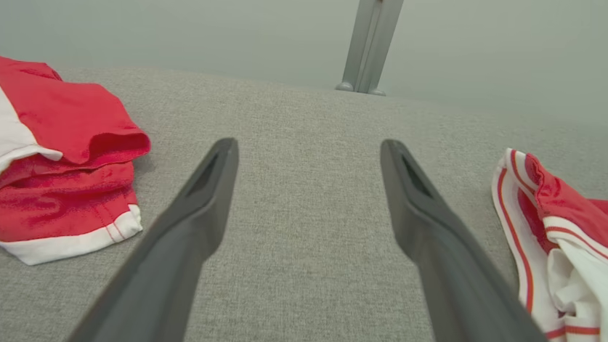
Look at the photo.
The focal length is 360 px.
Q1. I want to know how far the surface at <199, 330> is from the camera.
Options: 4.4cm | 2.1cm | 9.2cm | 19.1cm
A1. 19.1cm

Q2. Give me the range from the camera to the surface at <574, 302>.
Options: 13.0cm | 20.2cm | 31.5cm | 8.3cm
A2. 20.2cm

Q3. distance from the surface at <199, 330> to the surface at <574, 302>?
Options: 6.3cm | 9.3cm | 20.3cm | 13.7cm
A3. 20.3cm

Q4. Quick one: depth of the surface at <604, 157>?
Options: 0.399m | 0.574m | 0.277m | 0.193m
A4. 0.399m

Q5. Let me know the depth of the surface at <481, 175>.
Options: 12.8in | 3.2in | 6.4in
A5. 12.8in

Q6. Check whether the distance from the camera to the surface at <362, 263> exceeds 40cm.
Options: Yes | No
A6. No

